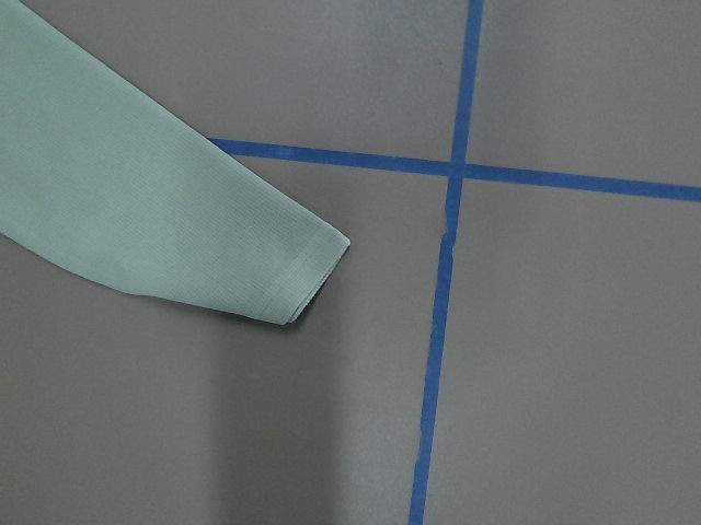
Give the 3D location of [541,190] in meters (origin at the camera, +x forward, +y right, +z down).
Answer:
(0.347, 0.130, -0.048)

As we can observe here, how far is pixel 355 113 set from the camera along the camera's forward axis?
1.162 ft

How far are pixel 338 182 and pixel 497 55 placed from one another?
13.9cm

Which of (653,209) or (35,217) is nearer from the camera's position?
(653,209)

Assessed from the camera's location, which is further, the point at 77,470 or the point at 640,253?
the point at 77,470

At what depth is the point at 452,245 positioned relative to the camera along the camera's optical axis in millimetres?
351

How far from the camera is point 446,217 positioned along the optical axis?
351mm

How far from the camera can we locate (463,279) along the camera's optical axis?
35.1cm

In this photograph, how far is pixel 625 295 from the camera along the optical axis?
345 millimetres

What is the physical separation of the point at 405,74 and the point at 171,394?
0.281 meters

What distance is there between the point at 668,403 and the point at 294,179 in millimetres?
300

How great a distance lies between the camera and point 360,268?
0.355 metres

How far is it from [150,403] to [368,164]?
0.231 metres

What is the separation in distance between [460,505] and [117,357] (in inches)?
10.44

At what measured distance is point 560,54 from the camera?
345 millimetres

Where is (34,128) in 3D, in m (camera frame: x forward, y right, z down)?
(0.367, -0.231, -0.097)

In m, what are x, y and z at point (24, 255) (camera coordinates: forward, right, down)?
(0.369, -0.239, -0.004)

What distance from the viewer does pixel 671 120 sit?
0.342 meters

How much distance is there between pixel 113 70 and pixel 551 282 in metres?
0.345

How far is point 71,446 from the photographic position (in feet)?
1.207
